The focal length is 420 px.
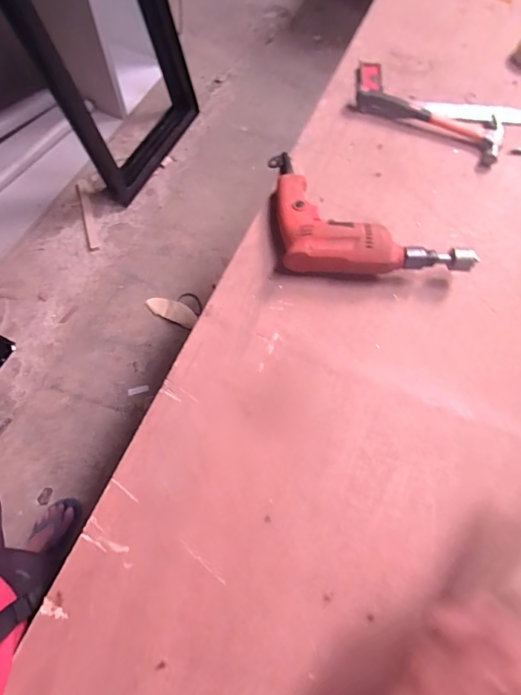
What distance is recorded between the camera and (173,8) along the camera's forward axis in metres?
2.194

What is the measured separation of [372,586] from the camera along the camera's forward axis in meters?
0.469

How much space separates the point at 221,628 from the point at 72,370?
1190mm

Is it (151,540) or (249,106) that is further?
(249,106)

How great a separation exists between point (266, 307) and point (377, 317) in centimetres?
16.2

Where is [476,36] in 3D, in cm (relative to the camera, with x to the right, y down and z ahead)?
(42.7, -61.7, 82.3)

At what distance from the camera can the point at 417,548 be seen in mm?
484

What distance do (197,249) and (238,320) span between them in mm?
1106

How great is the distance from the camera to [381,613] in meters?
0.456

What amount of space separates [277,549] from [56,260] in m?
1.516

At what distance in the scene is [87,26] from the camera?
4.690ft

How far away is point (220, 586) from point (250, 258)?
43.7 centimetres

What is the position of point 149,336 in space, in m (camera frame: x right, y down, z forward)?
(-0.400, -0.039, 1.499)

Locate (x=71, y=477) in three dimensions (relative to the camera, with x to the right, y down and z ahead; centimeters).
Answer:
(-59.3, 40.7, 130.5)

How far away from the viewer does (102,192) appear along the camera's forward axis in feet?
5.667

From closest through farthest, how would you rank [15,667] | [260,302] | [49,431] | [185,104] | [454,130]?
[15,667] → [260,302] → [454,130] → [49,431] → [185,104]

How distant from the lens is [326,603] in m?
0.465

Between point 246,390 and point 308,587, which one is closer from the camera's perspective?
point 308,587

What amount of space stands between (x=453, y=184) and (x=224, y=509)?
62.7cm

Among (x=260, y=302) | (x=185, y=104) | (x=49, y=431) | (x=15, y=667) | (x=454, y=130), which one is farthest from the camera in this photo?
(x=185, y=104)

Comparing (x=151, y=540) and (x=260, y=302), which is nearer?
(x=151, y=540)

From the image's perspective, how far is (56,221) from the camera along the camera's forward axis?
5.529ft

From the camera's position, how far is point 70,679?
435 millimetres
